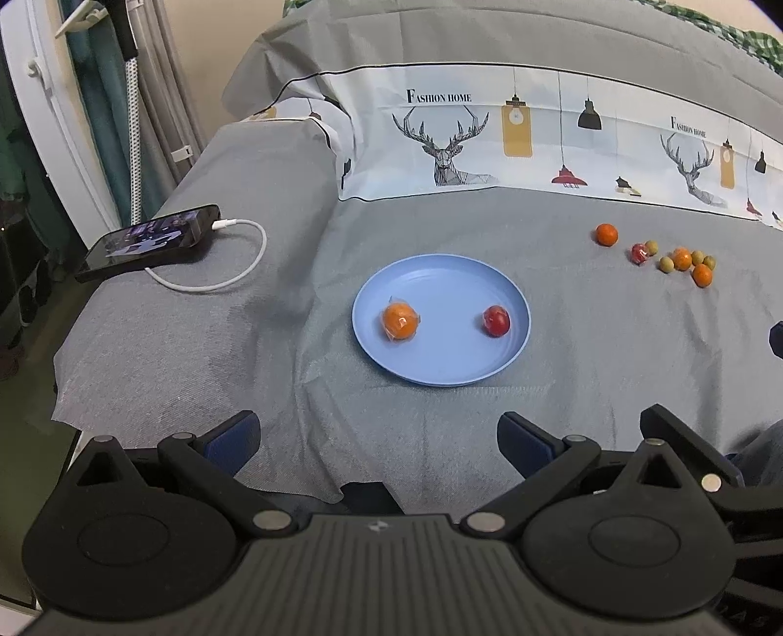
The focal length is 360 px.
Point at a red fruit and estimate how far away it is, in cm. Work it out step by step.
Position in the image: (495, 321)
Edges: (494, 305), (498, 337)
Span in the image = sqrt((498 - 494)^2 + (337 - 305)^2) = 32 px
True span ≈ 3.5 cm
Depth = focal length * true span / span in the image = 360 * 3.5 / 32 = 39.4 cm
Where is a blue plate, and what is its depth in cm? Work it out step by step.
Position in the image: (441, 365)
Edges: (351, 320), (531, 320)
Span in the image = 531 - 351 = 180 px
True span ≈ 20.0 cm
Depth = focal length * true span / span in the image = 360 * 20.0 / 180 = 40.0 cm
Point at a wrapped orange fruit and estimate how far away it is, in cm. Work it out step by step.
Position in the image: (400, 321)
Edges: (381, 321), (419, 321)
Span in the image = 419 - 381 = 38 px
True span ≈ 3.9 cm
Depth = focal length * true span / span in the image = 360 * 3.9 / 38 = 36.9 cm
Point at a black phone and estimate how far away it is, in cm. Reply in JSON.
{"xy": [147, 240], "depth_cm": 28.8}
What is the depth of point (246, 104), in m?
0.660
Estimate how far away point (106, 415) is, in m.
0.191
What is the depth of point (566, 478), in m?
0.072
